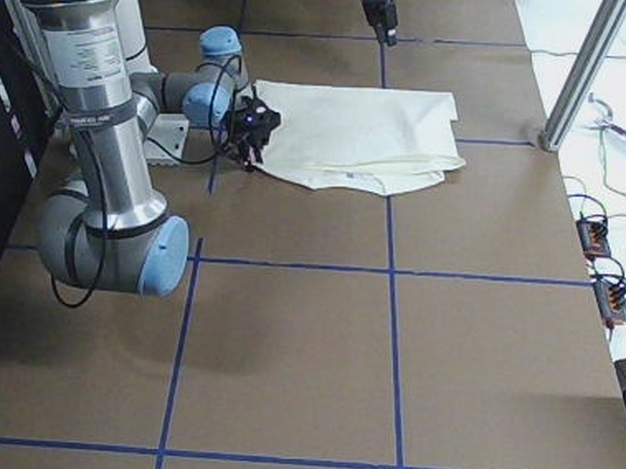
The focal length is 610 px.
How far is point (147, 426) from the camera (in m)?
1.050
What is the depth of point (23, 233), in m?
1.282
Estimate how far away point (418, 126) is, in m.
1.449
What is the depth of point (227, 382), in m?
1.094
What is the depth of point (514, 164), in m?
1.413
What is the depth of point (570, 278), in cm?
122.5
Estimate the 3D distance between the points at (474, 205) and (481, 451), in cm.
56.2
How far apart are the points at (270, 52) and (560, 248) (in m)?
0.915
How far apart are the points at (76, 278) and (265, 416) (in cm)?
40.3
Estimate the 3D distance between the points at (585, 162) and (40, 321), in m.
1.359
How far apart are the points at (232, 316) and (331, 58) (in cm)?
84.3
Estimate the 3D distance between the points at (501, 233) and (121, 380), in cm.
83.0
